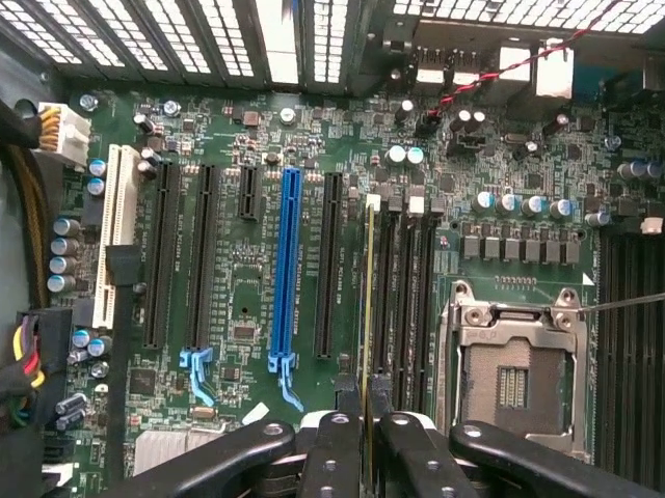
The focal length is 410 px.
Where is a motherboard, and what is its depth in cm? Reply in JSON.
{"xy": [315, 232], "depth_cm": 20.6}
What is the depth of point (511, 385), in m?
0.203
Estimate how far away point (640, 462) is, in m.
0.202
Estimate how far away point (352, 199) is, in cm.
20.7
